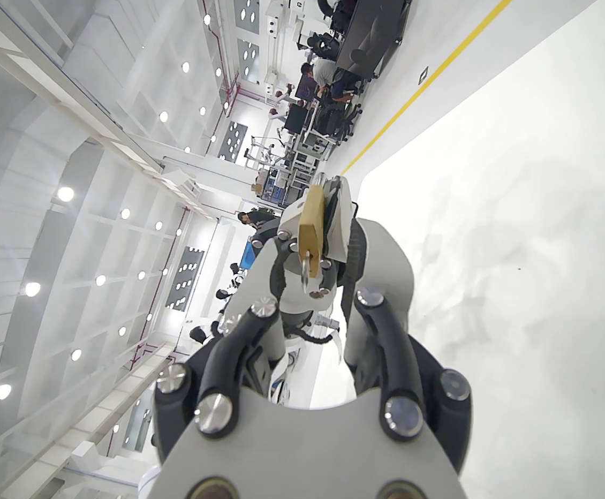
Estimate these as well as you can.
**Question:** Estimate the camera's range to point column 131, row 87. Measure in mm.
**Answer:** Estimated at 4079 mm.

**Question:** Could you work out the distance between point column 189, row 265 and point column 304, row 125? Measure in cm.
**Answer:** Straight line: 438.1 cm.

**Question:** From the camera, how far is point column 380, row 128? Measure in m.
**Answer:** Roughly 2.846 m from the viewpoint.

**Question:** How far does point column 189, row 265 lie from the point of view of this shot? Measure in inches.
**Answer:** 256.9 in from the camera.

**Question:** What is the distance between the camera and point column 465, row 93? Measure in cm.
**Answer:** 147.6 cm.

